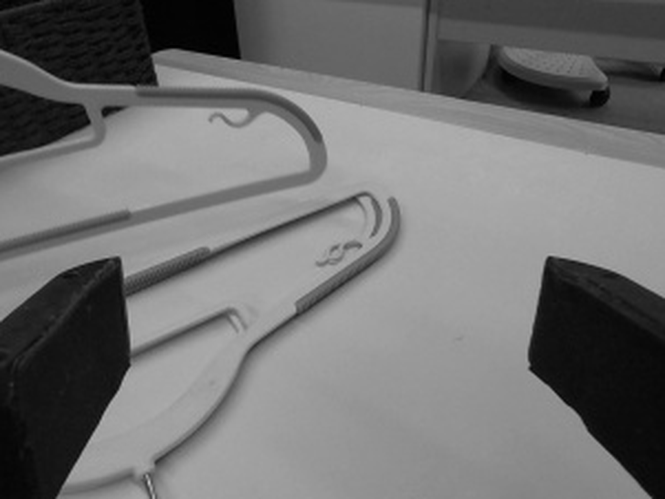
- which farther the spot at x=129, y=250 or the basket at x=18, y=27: the basket at x=18, y=27
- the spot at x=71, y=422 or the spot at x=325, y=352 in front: the spot at x=71, y=422
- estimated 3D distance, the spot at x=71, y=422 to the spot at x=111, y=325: 1.9 cm
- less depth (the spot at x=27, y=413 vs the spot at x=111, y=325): the spot at x=27, y=413
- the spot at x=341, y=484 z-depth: 20.1 cm
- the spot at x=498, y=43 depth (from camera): 138.2 cm
